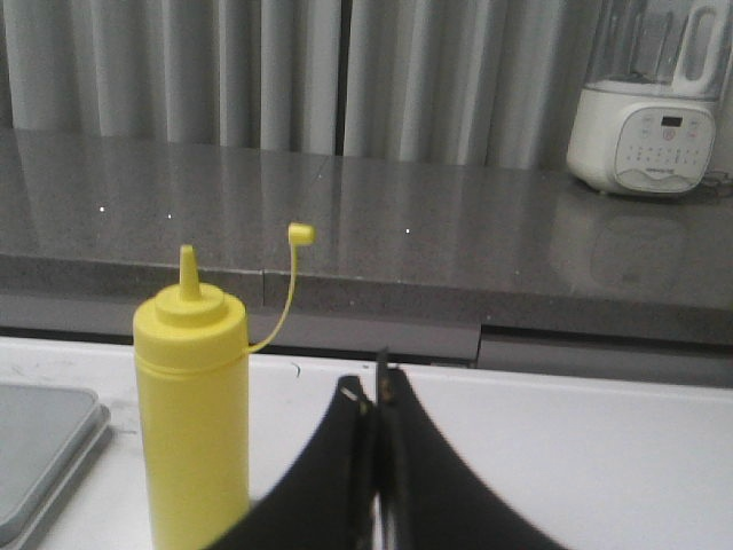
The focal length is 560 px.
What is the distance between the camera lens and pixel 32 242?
1.926ft

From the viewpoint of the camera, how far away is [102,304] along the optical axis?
0.582m

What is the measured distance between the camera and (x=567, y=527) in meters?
0.404

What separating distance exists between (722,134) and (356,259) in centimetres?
87.8

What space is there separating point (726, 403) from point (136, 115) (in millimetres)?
1101

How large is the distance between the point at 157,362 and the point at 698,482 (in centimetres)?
42.4

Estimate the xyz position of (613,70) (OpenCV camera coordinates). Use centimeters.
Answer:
(45.4, -34.7, 103.3)

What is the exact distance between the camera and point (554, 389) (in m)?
0.566

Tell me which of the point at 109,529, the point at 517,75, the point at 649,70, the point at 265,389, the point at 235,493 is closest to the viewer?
the point at 235,493

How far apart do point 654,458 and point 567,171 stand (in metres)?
0.786

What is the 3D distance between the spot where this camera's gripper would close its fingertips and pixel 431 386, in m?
0.453

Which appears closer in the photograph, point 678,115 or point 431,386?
point 431,386

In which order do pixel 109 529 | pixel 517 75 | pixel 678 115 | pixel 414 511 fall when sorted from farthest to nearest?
pixel 517 75 > pixel 678 115 > pixel 109 529 > pixel 414 511

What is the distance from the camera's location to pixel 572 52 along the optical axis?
1.074 m

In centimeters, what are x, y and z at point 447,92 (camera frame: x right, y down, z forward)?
(16.5, -33.3, 111.3)

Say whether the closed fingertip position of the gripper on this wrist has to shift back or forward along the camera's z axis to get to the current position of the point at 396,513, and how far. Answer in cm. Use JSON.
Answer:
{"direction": "back", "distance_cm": 4.7}

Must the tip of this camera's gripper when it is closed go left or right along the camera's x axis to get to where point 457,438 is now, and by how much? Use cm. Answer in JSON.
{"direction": "right", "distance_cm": 7.8}

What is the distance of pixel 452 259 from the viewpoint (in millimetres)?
624

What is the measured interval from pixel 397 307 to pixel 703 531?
0.301m

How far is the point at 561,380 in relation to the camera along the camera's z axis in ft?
1.905

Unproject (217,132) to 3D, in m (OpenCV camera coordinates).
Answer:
(-0.303, -0.269, 1.174)

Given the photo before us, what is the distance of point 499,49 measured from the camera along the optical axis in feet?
3.531

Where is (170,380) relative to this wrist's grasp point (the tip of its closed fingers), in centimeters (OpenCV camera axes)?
(-10.5, 3.1, 18.2)

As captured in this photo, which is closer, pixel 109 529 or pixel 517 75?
pixel 109 529

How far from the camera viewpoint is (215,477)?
330 mm

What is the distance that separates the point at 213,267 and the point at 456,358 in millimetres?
268
